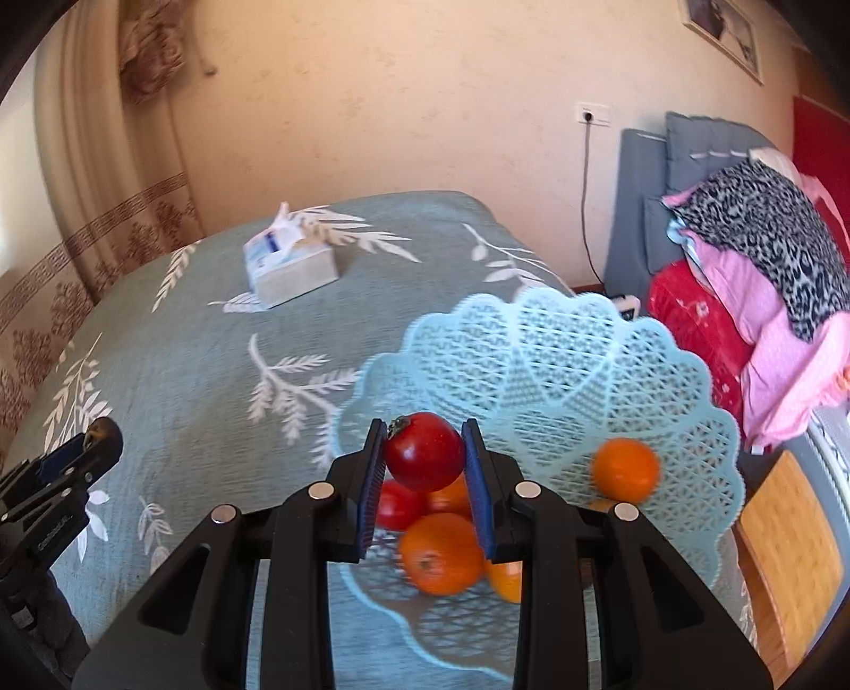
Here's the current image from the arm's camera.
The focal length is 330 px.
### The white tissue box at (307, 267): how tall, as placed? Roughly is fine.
About 44 millimeters

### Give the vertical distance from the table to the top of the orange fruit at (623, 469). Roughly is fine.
About 46 millimeters

